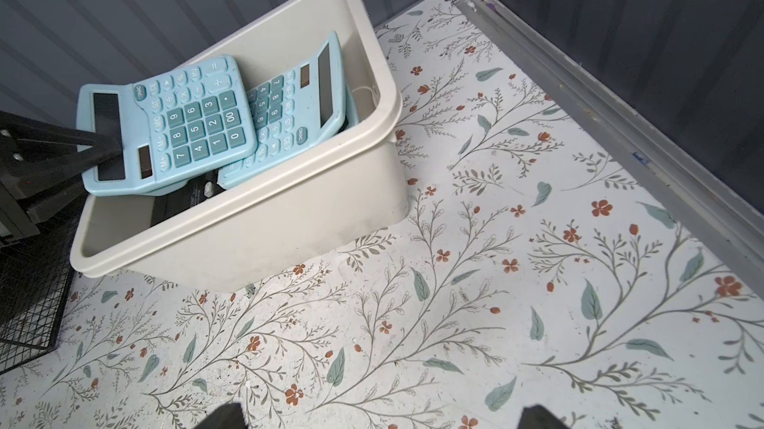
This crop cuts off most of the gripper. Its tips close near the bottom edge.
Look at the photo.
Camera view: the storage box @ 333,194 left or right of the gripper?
Left.

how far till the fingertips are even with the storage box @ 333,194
0.172 meters.

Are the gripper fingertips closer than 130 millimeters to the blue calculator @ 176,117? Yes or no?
No.

